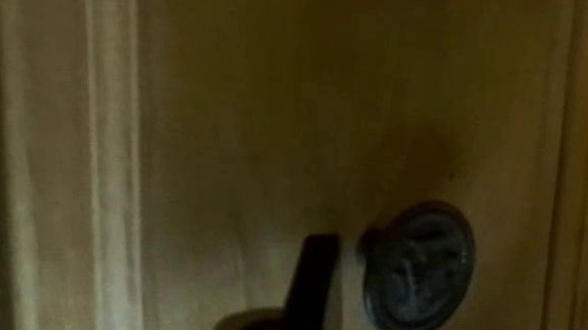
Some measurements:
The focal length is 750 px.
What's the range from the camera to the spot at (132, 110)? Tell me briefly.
In this image, the depth of the spot at (132, 110) is roughly 0.141 m.

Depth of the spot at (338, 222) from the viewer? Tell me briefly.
Looking through the camera, the spot at (338, 222) is about 0.171 m away.

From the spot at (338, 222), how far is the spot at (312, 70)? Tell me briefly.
Measured in 3D, the distance from the spot at (338, 222) to the spot at (312, 70) is 0.036 m.

